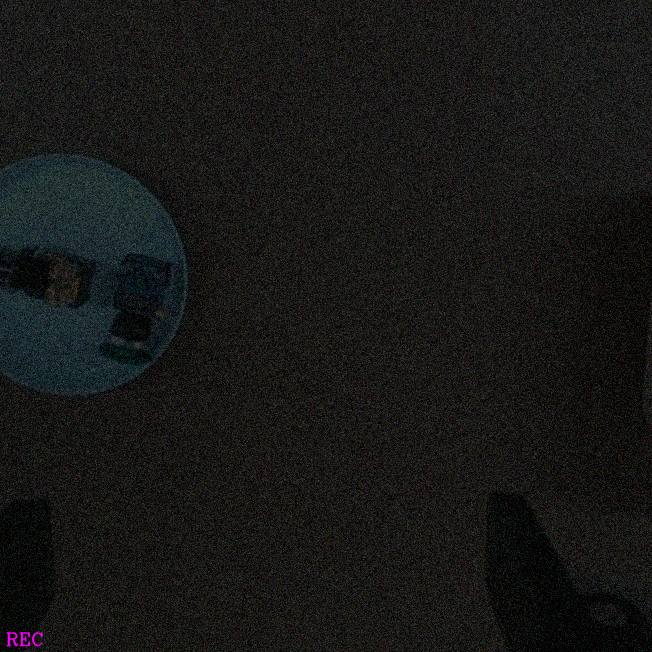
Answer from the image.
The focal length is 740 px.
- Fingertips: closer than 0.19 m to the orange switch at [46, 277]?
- No
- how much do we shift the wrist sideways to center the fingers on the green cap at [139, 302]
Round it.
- 0.12 m left
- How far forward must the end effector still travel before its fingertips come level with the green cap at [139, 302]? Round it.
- 0.37 m
